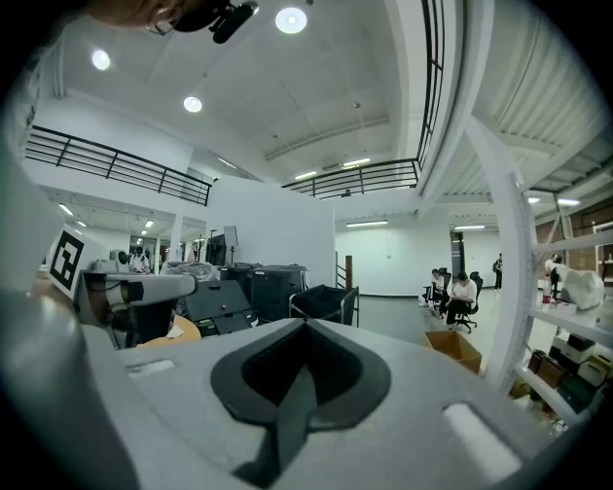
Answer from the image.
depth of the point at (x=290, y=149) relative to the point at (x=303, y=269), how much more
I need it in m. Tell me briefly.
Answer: Looks like 3.72 m.
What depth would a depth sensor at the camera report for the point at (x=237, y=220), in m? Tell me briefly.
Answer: It's roughly 2.98 m from the lens.
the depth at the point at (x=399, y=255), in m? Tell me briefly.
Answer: It's 3.90 m away.
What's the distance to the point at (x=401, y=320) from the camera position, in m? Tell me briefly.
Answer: Roughly 2.28 m.
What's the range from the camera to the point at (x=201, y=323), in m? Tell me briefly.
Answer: The depth is 0.76 m.
